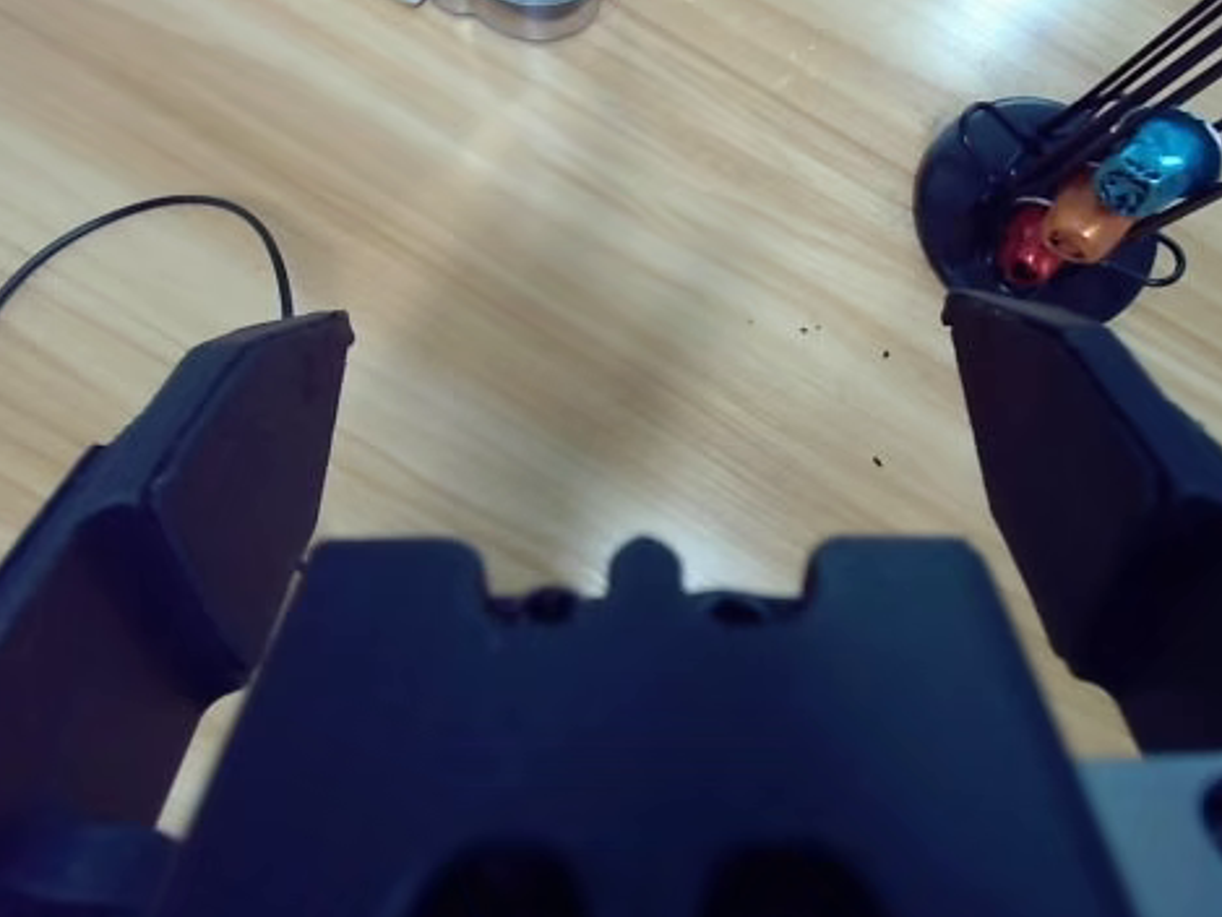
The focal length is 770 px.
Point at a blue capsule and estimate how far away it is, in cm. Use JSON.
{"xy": [1168, 162], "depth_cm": 24.2}
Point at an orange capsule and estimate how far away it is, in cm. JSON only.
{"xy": [1079, 230], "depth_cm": 27.7}
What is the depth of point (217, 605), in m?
0.082
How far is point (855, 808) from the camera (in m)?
0.042
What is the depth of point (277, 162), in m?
0.319
